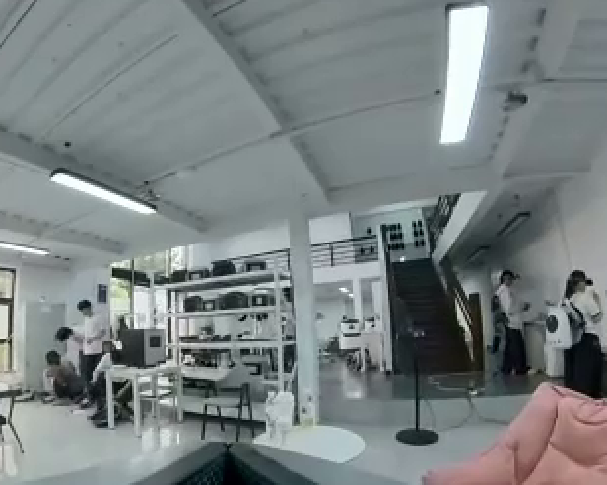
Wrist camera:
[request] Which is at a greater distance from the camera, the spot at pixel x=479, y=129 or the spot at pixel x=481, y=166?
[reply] the spot at pixel x=481, y=166
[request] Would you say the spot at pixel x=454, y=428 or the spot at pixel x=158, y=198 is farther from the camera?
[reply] the spot at pixel x=158, y=198
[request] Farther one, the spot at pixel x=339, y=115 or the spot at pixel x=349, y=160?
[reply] the spot at pixel x=349, y=160
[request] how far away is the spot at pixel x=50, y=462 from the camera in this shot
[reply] around 159 cm
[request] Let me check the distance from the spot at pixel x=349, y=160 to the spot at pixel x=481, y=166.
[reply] around 155 cm
